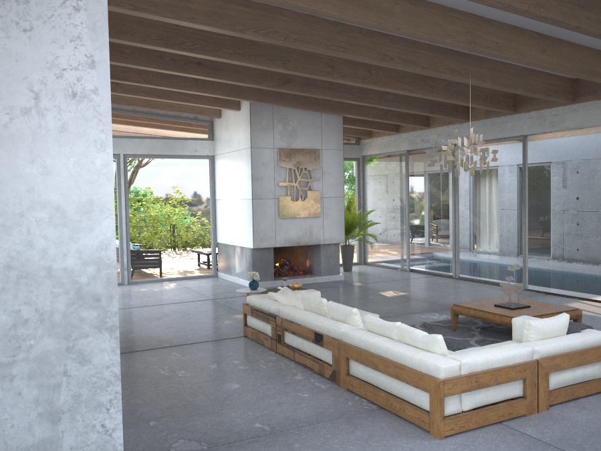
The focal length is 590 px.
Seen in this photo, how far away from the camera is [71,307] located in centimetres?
218

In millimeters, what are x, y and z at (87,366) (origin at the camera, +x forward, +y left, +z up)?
(2210, 784, -519)

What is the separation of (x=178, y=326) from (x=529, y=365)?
5.00m

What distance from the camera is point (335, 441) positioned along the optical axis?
4.17 metres

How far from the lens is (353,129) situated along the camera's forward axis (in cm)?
1410

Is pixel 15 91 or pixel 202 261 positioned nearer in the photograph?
pixel 15 91

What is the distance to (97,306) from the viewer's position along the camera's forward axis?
222 cm

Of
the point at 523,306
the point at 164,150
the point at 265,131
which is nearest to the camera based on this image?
the point at 523,306

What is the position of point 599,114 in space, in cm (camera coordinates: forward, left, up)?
(890, -455, 168)

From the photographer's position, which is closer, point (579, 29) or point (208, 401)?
point (208, 401)

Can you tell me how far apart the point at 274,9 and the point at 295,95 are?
4087 millimetres

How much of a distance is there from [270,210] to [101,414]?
928cm

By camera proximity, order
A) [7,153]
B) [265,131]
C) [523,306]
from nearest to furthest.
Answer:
1. [7,153]
2. [523,306]
3. [265,131]

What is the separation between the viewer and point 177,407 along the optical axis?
497 cm

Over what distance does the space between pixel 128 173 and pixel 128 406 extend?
803cm

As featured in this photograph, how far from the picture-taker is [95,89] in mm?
2190

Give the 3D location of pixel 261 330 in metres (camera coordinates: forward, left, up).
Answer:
(7.01, 0.46, -1.24)

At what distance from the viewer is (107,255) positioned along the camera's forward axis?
2229 millimetres

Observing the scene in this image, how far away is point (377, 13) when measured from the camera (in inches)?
241

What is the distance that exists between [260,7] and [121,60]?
2603 millimetres

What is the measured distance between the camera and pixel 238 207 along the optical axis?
11938 mm

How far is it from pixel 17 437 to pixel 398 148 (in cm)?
1204

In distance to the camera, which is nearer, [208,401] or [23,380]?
[23,380]
